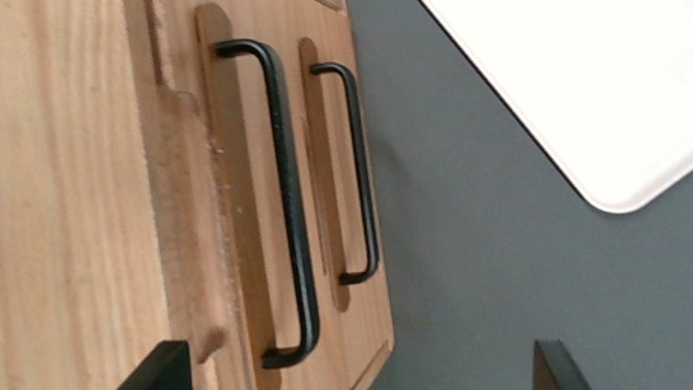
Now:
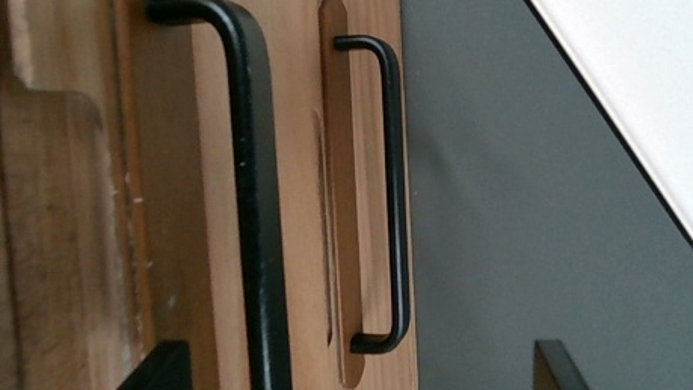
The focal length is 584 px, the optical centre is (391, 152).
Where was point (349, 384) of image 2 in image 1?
[340, 308]
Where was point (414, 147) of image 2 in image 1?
[373, 147]
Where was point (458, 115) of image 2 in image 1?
[403, 120]
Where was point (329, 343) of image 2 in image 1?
[325, 275]
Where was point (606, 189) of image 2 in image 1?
[515, 162]
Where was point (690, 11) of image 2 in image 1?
[558, 29]
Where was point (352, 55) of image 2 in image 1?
[323, 77]
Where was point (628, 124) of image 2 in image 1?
[525, 113]
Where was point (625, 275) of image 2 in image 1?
[537, 225]
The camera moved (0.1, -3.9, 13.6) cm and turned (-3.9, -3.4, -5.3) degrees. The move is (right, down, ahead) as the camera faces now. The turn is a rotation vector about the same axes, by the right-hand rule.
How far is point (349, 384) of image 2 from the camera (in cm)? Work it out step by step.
In image 1: (340, 308)
Lens distortion: small
Without the rotation = (340, 308) rotated by (3.9, 3.4, 5.3) degrees = (363, 262)
Disparity in y = 262 − 384 = -122 px
Pixels from centre = 262 − 152 = 110 px
Depth = (focal length × move down − pixels from centre × move ahead) ÷ disparity = (584 × (-3.9) − 110 × 13.6) ÷ (-122) = (-2277.6 − 1496) ÷ (-122) = -3773.6 ÷ (-122) = 30.9 cm
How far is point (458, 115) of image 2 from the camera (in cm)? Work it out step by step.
In image 1: (403, 120)
Lens distortion: small
Without the rotation = (403, 120) rotated by (3.9, 3.4, 5.3) degrees = (443, 83)
Disparity in y = 83 − 115 = -32 px
Pixels from centre = 83 − 152 = -69 px
Depth = (focal length × move down − pixels from centre × move ahead) ÷ disparity = (584 × (-3.9) − (-69) × 13.6) ÷ (-32) = (-2277.6 − (-938.4)) ÷ (-32) = -1339.2 ÷ (-32) = 41.9 cm
